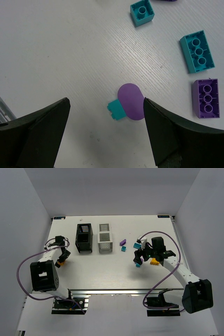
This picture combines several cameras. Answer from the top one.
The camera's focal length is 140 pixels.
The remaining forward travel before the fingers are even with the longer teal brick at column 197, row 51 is 0.11 m.
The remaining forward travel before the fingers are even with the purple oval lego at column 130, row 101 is 0.04 m.
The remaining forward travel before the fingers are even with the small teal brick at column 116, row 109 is 0.03 m.
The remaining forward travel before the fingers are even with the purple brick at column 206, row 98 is 0.05 m.
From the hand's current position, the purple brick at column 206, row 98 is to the right.
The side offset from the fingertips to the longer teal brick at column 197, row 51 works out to 0.15 m to the right.
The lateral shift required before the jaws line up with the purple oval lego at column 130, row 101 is 0.04 m to the right.
